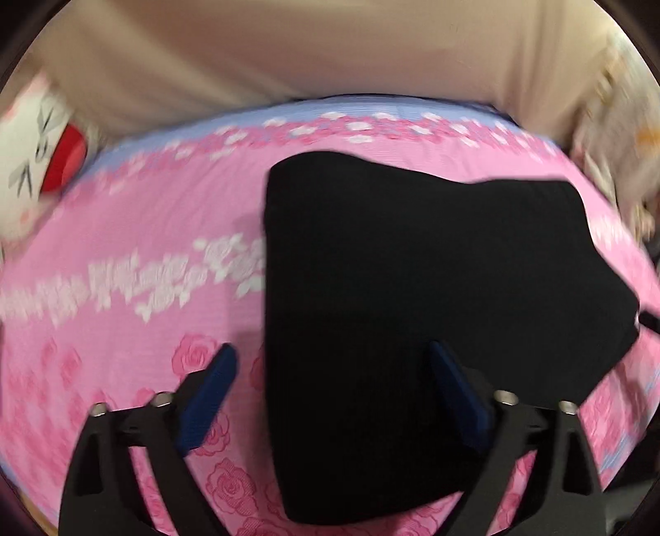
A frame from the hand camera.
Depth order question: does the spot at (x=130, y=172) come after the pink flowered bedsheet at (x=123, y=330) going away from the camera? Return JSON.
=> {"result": true}
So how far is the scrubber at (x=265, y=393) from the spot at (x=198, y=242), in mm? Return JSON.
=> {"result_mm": null}
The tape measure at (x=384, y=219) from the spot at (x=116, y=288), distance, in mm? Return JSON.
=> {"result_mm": null}
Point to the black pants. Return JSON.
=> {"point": [412, 288]}
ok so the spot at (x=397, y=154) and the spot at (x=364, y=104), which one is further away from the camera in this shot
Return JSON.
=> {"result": "spot at (x=364, y=104)"}
